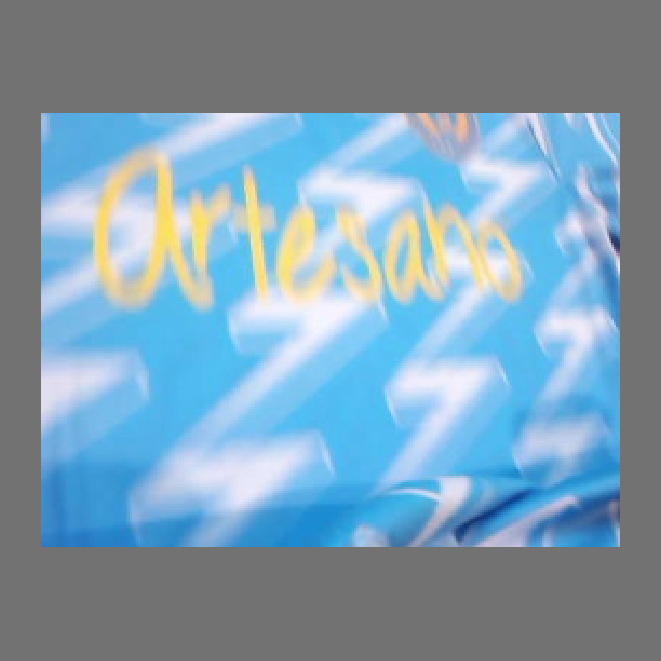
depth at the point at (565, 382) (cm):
42.6
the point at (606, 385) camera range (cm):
44.9
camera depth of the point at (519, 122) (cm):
51.0
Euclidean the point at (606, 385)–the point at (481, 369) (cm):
11.6
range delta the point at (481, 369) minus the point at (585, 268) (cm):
-9.4
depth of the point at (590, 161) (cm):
54.1
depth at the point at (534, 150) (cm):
50.6
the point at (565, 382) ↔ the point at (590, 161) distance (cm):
21.6
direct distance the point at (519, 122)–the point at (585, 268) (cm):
12.5
